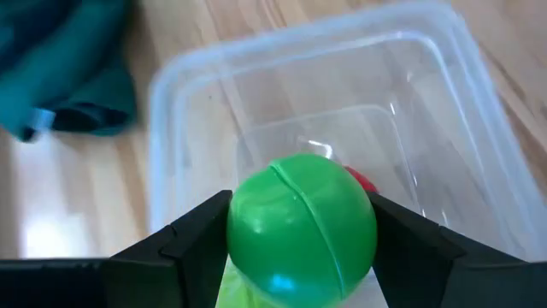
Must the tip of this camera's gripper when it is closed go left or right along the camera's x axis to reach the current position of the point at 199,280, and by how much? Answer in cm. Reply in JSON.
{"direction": "left", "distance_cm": 2.9}

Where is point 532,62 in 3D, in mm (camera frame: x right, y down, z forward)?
(183, -67, 195)

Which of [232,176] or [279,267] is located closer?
[279,267]

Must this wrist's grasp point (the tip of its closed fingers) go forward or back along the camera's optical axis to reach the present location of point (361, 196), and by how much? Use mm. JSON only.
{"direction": "back", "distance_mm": 21}

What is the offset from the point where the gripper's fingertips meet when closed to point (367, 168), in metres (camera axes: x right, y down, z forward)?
(0.055, -0.011, 0.087)

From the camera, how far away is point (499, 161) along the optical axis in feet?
0.595

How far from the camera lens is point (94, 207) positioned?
9.10 inches

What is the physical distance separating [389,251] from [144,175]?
206 millimetres

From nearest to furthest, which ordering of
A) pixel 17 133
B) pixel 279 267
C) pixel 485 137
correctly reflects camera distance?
pixel 279 267
pixel 485 137
pixel 17 133

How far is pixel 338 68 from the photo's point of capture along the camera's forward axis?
22.3cm

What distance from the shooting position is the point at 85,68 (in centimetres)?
22.8

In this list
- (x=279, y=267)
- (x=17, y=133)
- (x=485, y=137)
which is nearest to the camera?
(x=279, y=267)

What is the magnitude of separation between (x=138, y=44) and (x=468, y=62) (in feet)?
0.953

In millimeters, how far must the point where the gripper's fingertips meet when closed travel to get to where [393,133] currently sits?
123

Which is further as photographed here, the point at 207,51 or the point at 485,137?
the point at 207,51

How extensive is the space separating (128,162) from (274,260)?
0.666 ft

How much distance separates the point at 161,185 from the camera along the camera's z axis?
0.225 meters

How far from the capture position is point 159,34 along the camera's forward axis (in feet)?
0.888

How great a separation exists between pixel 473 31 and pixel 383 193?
0.146m

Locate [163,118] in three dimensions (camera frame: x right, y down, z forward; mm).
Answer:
(-98, -33, 242)

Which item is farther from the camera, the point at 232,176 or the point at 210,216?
the point at 232,176

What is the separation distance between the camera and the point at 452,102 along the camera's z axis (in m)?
0.198

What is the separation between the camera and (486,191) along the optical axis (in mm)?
178

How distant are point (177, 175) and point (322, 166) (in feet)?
0.534

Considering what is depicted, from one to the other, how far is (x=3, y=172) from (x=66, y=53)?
0.453ft

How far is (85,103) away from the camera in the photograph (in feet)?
0.720

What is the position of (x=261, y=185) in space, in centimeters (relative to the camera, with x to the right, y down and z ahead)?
(-0.5, 0.9, 8.9)
